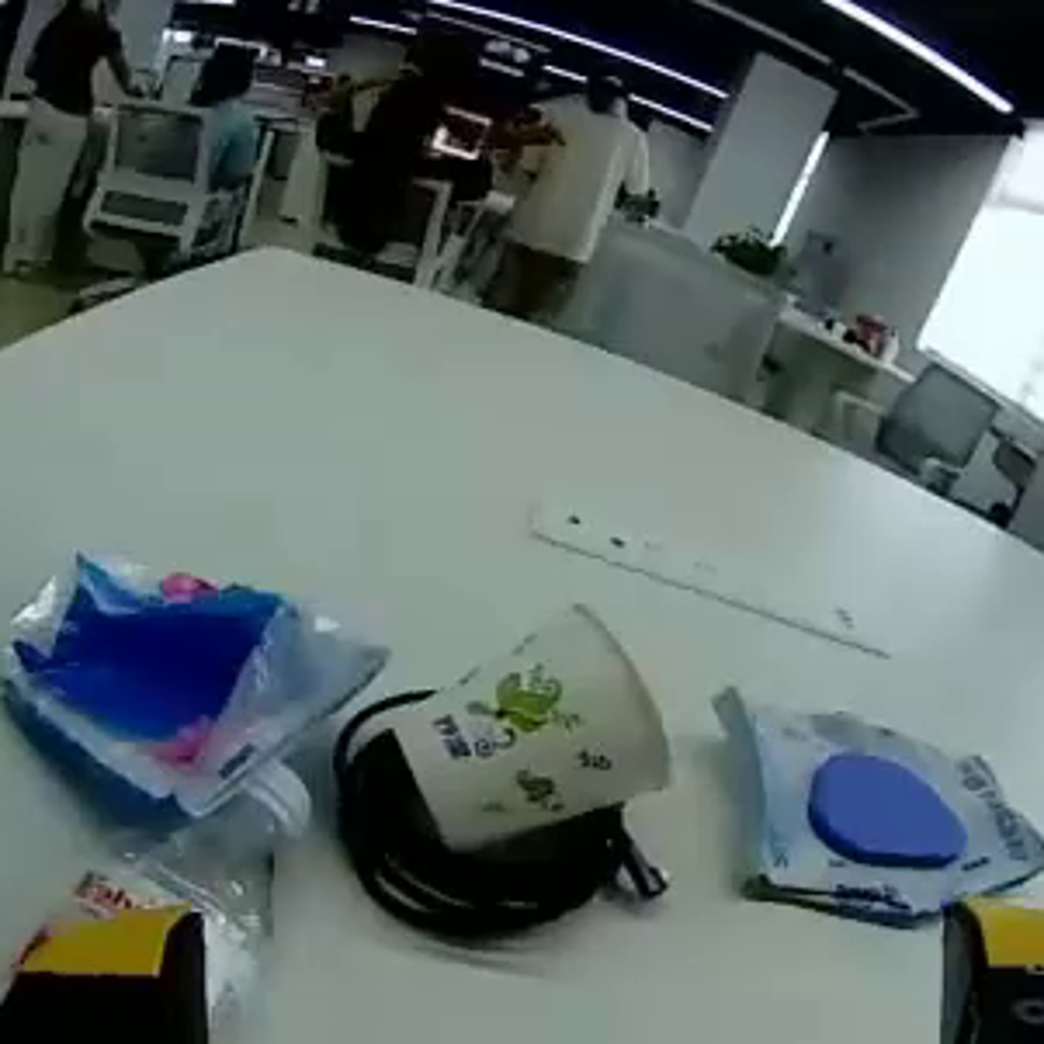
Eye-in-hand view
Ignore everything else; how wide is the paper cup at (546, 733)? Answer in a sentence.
The paper cup at (546, 733) is roughly 0.079m across.
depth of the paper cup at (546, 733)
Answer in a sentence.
The camera is separated from the paper cup at (546, 733) by 0.229m.
